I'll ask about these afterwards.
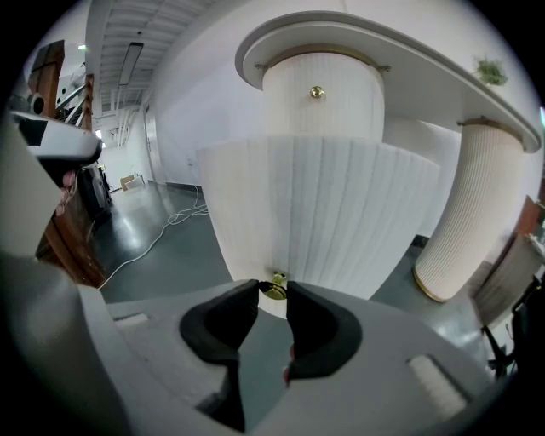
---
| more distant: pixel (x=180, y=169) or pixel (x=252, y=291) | pixel (x=180, y=169) |
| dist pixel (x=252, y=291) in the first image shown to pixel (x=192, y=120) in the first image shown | 1.78 m |
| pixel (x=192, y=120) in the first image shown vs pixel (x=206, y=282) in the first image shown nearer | pixel (x=206, y=282) in the first image shown |
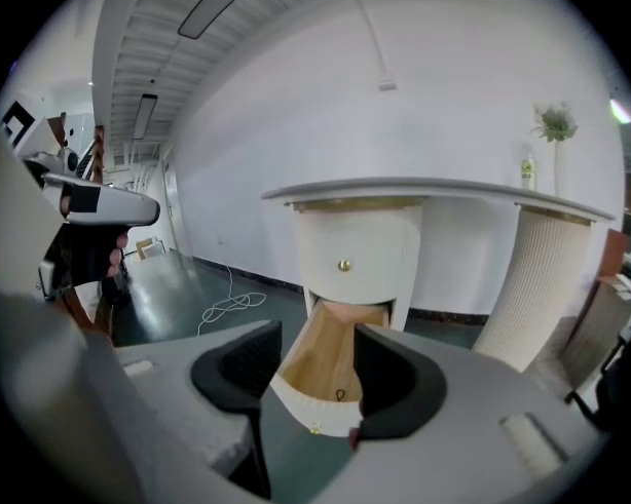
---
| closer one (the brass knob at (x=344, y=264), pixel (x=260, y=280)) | the brass knob at (x=344, y=264) |
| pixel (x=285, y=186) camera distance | 0.99 m |
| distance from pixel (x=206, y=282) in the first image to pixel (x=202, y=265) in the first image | 0.11 m |
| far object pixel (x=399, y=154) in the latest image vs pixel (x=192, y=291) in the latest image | pixel (x=192, y=291) in the latest image |
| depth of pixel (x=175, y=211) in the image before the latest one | 1.11 m |
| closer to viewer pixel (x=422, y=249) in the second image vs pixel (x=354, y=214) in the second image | pixel (x=354, y=214) in the second image |
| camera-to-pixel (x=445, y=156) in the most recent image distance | 0.52 m |
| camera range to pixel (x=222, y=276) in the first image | 0.55 m |
